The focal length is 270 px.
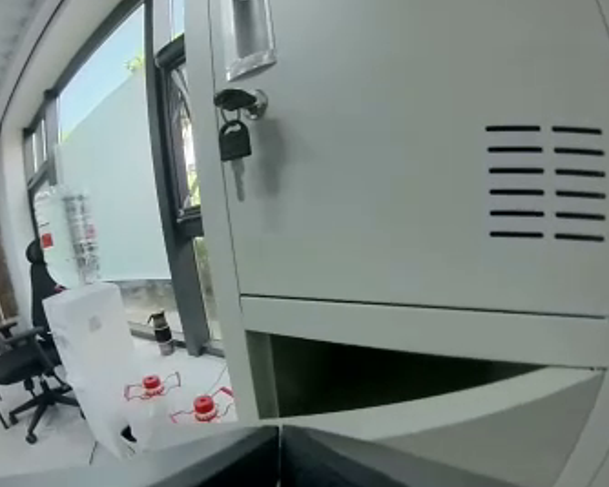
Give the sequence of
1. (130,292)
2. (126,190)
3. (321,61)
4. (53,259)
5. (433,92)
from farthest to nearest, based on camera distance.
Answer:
(130,292)
(126,190)
(53,259)
(321,61)
(433,92)

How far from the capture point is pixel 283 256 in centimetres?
19.1

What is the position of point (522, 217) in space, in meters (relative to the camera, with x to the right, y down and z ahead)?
(0.113, -0.017, 0.126)

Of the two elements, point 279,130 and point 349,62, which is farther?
point 279,130

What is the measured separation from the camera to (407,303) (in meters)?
0.157

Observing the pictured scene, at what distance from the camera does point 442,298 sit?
148mm

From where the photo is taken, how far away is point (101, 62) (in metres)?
1.480

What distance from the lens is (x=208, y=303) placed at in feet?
4.465

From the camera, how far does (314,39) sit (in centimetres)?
16.2

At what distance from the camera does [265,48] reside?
0.177 metres

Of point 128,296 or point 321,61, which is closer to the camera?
point 321,61

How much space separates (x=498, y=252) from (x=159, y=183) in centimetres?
133.7

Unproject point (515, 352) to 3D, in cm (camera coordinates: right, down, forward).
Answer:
(12.3, 5.7, 13.0)

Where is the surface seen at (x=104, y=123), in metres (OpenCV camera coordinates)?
(-1.261, -0.834, 1.501)

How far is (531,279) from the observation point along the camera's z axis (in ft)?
0.413

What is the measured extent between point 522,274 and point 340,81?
5.87 inches

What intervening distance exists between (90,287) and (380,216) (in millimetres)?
1247

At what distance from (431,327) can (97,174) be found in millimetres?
2142

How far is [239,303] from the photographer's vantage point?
0.215 meters

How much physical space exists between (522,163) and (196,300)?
4.596ft

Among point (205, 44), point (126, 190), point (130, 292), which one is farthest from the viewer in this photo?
point (130, 292)

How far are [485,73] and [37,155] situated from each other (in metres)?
3.689

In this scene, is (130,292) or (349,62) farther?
(130,292)
